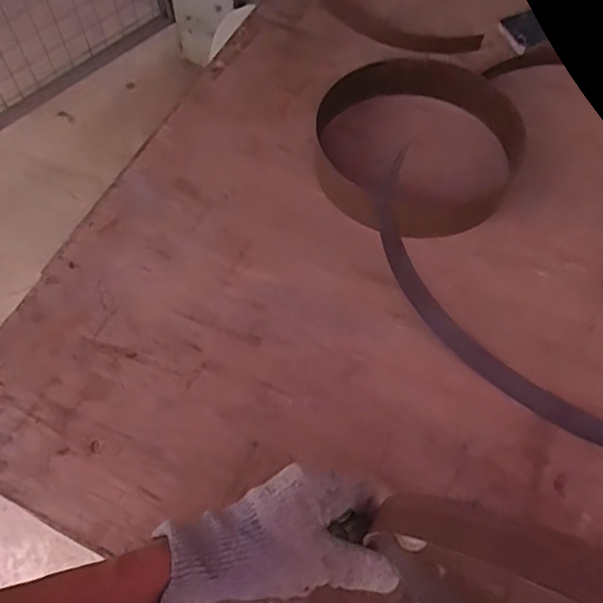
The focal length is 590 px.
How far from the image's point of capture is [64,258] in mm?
614

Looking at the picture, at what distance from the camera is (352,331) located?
571mm

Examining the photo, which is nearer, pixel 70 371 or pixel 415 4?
pixel 70 371

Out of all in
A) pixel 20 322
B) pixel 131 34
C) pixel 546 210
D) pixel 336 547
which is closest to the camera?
pixel 336 547

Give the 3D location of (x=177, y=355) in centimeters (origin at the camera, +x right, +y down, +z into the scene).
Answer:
(-11.7, 5.1, 56.1)

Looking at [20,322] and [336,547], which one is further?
[20,322]

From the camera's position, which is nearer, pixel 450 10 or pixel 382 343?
pixel 382 343

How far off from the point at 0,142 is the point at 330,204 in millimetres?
1226

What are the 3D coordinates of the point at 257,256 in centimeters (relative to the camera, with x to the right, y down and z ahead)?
(-4.6, -4.8, 62.2)

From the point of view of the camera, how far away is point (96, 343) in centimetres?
56.0

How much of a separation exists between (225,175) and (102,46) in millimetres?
1136

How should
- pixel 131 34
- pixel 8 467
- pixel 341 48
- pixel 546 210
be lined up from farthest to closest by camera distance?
pixel 131 34
pixel 341 48
pixel 546 210
pixel 8 467

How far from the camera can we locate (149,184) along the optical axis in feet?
2.12

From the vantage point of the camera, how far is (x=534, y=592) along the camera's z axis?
1.538 feet

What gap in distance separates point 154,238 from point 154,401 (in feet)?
0.58

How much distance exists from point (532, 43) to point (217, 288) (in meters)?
0.51

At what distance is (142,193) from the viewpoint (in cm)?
64.4

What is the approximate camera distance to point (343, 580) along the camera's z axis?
1.187 ft

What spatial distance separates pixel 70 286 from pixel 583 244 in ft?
1.74

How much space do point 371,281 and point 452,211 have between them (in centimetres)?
11.8

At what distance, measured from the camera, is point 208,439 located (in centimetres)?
52.7

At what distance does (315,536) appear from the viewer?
356mm

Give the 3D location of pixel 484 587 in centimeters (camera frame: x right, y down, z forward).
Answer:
(14.7, 23.0, 47.7)
